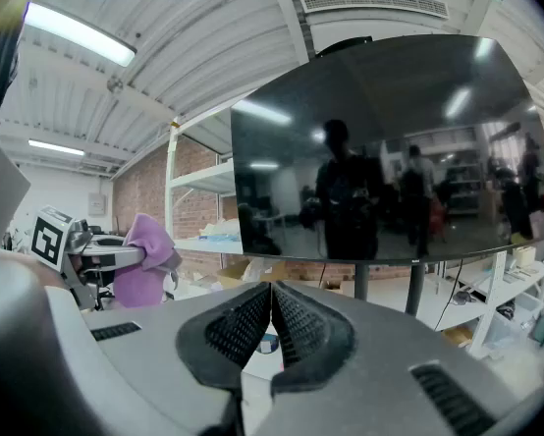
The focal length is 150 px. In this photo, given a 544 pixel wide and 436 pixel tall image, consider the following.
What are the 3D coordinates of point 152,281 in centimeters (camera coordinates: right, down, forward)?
(-21.7, 11.9, 21.9)

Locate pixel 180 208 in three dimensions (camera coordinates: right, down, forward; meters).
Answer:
(-1.146, -0.105, 1.675)

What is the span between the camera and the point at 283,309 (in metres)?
0.096

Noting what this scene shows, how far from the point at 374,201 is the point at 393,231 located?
94 millimetres

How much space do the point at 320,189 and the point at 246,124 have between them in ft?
1.366

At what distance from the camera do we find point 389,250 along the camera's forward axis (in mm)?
338

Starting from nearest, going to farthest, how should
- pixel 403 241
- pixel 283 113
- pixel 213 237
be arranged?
pixel 403 241 < pixel 283 113 < pixel 213 237

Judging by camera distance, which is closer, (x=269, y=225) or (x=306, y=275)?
(x=269, y=225)

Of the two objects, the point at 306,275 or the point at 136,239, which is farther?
the point at 306,275

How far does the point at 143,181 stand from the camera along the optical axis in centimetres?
219.5

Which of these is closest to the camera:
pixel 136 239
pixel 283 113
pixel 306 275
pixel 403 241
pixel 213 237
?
pixel 136 239

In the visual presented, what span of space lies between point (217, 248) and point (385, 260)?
28.09 inches

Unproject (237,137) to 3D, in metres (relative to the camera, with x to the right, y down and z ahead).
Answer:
(-0.154, -0.350, 0.587)

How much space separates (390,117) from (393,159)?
12.1 centimetres

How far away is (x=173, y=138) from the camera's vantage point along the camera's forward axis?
904 millimetres

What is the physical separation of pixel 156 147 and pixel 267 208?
2.694 m

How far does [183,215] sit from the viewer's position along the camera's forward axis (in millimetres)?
1659

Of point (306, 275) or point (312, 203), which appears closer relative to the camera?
point (312, 203)

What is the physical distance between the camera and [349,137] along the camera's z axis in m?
0.358

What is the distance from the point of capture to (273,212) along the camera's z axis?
0.530 m

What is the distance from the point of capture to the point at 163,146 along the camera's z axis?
1925 millimetres

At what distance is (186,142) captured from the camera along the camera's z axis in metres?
1.737

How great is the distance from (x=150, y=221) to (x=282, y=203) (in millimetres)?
383
